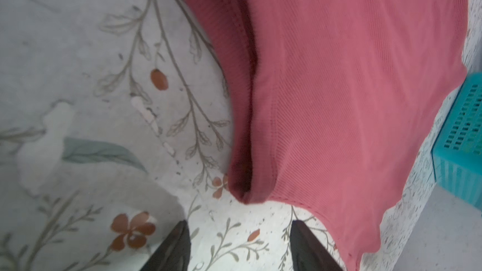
teleop check: sideways distance from claw to the ribbed pink cloth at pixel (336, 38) in inches? Reply in plain English.

My estimate is 2.5 inches right.

wrist cam says up or down from the tool axis for the ribbed pink cloth? Reply in plain English.

In the picture, up.

what is distance of the ribbed pink cloth to the camera
Answer in inches. Reply in plain English.

4.8 inches, roughly.

